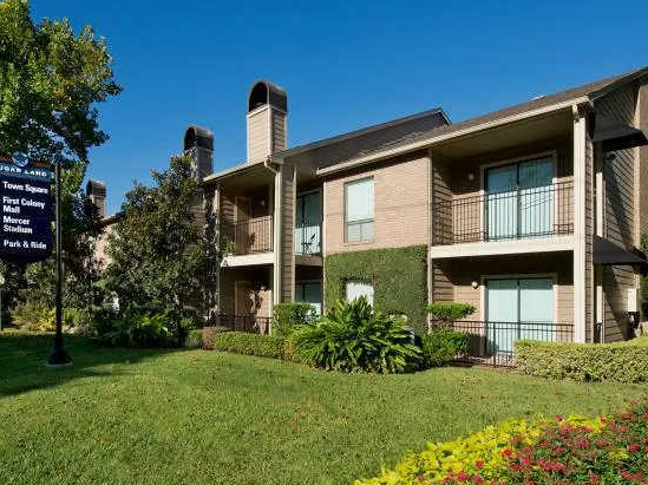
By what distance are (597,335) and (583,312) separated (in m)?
1.90

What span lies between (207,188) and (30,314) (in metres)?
11.3

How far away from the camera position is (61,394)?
25.8 feet

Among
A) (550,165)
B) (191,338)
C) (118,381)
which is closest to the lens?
(118,381)

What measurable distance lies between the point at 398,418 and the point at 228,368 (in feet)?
16.2

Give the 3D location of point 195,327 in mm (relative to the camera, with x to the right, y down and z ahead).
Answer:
(-4396, 2902, 16300)

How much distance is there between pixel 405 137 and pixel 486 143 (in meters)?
6.55

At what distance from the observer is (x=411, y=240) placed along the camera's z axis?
45.1ft

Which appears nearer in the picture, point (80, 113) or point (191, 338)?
point (191, 338)

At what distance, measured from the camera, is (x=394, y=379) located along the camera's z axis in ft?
31.5

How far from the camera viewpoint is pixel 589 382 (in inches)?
379

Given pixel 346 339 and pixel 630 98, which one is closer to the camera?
pixel 346 339

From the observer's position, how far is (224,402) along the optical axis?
7.34 meters

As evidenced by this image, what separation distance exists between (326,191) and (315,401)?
9.65 m

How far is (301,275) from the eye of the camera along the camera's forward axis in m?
17.5

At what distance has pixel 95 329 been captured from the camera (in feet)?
53.8

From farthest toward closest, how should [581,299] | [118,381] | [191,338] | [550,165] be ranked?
[191,338]
[550,165]
[581,299]
[118,381]

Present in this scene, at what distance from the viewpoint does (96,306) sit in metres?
20.1

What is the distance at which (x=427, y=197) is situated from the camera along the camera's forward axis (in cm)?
1355

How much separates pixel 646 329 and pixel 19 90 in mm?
21894

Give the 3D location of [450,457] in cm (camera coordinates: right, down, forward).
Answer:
(98, 166, 375)

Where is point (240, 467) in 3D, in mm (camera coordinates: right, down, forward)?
(-867, 2329, 4943)
